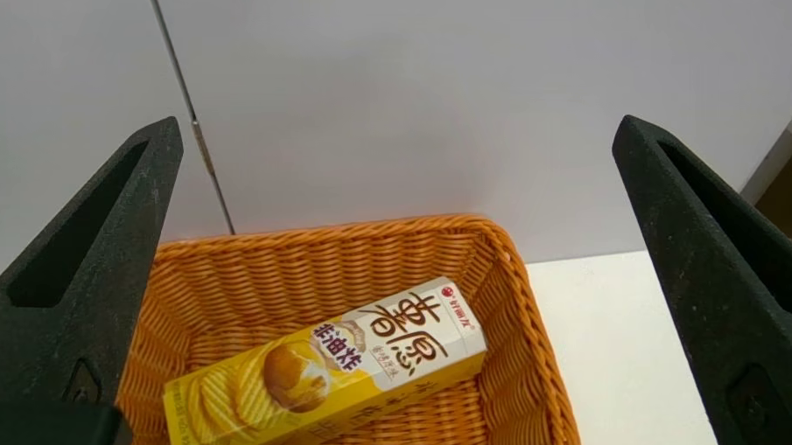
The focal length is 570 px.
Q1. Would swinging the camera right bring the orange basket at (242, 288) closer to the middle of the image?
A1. no

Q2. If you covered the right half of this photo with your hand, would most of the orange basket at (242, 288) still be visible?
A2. yes

